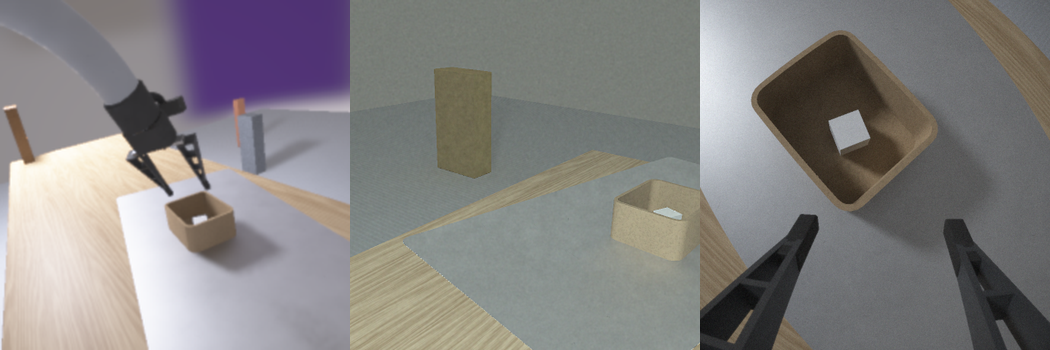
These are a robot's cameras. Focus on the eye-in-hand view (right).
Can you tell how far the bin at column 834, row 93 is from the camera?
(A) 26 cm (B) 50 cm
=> A
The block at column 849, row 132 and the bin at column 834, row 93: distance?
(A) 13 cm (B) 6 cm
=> B
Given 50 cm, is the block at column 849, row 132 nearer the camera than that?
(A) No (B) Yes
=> B
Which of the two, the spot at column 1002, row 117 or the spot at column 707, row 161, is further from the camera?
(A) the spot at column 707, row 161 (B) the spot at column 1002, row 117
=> B
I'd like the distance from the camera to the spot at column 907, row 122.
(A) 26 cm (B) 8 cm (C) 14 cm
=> A
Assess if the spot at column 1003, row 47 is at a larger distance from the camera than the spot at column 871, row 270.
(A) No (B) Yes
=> B
